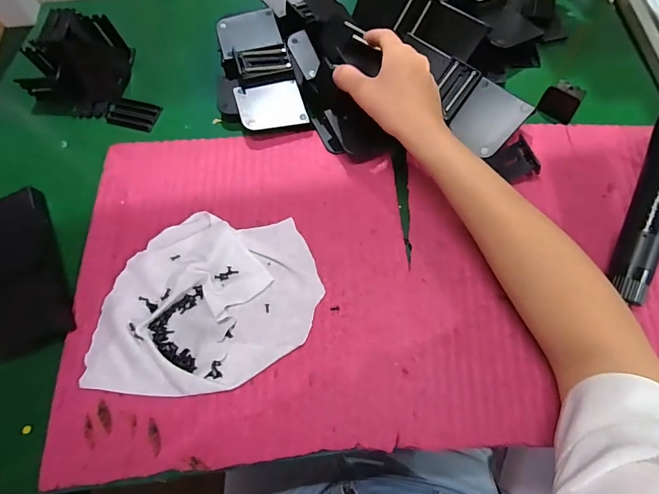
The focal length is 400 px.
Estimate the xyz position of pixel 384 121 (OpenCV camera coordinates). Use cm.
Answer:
(4.9, -11.0, 34.6)

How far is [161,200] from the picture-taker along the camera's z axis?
42.5 centimetres

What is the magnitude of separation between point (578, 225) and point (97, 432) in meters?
0.473

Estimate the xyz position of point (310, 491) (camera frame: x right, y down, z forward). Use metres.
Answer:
(-0.022, 0.300, 0.485)

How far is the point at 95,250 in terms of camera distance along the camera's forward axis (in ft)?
1.337

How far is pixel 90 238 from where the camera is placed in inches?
16.26

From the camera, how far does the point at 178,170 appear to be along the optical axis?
43.9 centimetres

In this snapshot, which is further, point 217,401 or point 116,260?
point 116,260

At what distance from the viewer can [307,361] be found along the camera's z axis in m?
0.350

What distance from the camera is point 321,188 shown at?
1.367 feet

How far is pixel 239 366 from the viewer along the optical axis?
1.157 ft

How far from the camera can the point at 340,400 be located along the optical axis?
1.106ft

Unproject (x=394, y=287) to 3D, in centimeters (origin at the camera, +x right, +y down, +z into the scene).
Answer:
(6.2, 3.9, 37.0)

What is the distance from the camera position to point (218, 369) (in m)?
0.351

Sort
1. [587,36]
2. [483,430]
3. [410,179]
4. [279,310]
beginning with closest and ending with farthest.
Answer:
1. [483,430]
2. [279,310]
3. [410,179]
4. [587,36]

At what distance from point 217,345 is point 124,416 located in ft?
0.299

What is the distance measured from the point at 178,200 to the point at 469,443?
360 millimetres

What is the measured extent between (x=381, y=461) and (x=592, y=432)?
0.319 meters

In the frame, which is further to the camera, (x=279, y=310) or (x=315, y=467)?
(x=315, y=467)

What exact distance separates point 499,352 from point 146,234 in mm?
354

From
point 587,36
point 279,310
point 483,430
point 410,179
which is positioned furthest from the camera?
point 587,36

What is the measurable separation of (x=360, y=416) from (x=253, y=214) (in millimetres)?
219
